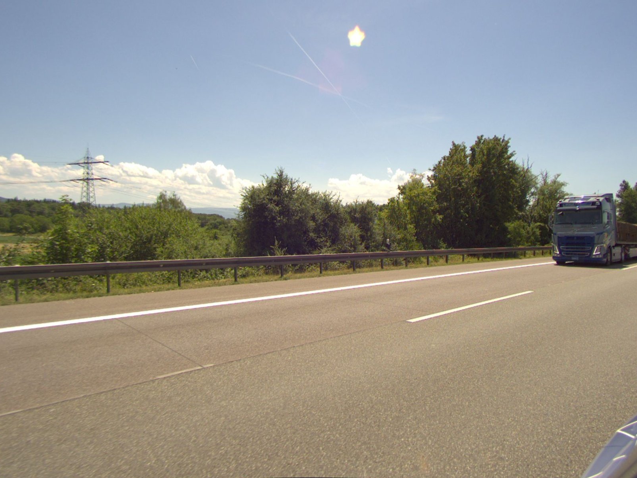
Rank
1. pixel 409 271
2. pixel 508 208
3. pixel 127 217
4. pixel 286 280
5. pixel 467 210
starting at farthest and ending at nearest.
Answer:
pixel 508 208, pixel 467 210, pixel 127 217, pixel 409 271, pixel 286 280

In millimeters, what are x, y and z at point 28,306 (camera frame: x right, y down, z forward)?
(-5990, 1350, 8089)

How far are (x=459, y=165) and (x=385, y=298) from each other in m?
27.3

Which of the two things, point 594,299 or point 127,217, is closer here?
point 594,299

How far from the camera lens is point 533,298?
9.43 metres

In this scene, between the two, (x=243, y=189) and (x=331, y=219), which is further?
(x=331, y=219)

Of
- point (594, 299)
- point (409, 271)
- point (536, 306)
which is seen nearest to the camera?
point (536, 306)

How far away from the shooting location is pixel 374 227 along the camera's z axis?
2305 cm

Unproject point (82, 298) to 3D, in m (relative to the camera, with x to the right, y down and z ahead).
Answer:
(-5.55, 1.34, 9.23)

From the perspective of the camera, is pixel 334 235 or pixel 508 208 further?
pixel 508 208

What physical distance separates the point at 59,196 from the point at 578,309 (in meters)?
15.8

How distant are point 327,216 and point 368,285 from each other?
9.57 meters

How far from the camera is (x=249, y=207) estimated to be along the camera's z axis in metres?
18.7

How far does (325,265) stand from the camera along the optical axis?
18686mm

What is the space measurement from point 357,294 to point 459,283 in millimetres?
4254

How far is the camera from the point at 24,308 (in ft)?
25.8

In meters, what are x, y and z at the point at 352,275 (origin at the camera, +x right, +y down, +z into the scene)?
(1.25, 1.30, 14.58)

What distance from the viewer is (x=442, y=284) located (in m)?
12.2

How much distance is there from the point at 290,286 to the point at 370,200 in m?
12.5

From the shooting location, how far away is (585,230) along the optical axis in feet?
70.1

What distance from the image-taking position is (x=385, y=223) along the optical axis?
24.3 m

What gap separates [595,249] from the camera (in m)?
21.0

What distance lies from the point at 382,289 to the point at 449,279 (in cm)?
365
